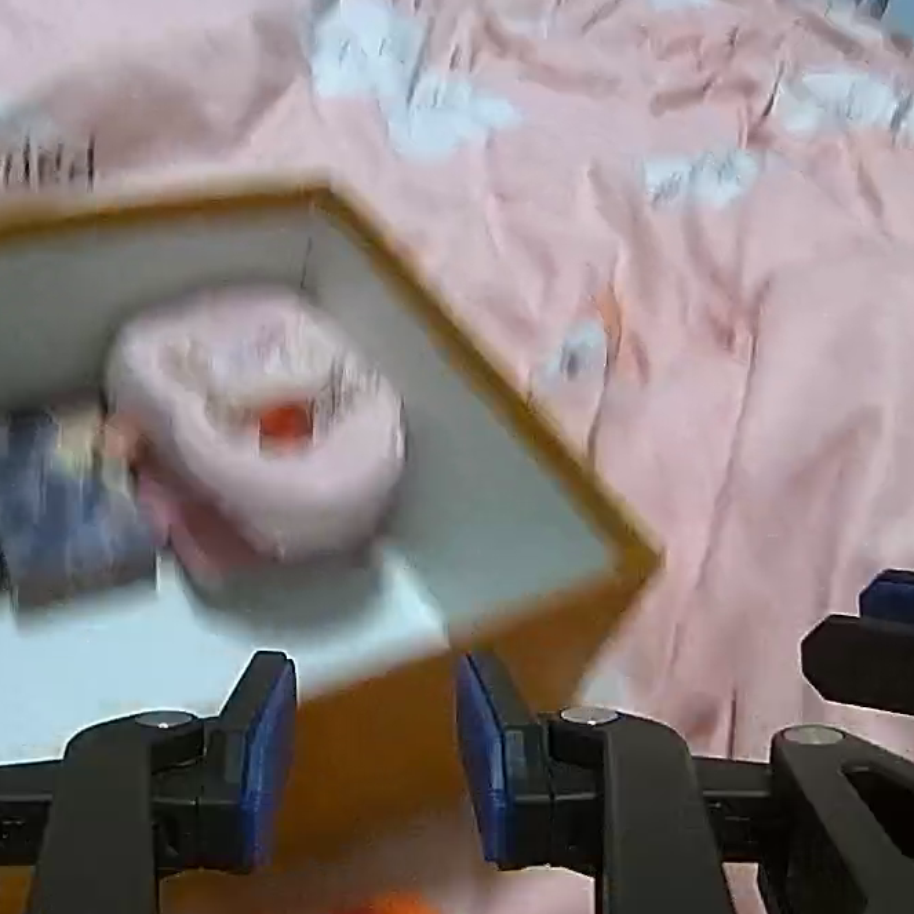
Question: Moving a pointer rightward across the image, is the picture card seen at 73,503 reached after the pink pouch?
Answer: no

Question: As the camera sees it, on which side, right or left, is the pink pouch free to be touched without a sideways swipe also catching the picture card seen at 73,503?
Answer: right

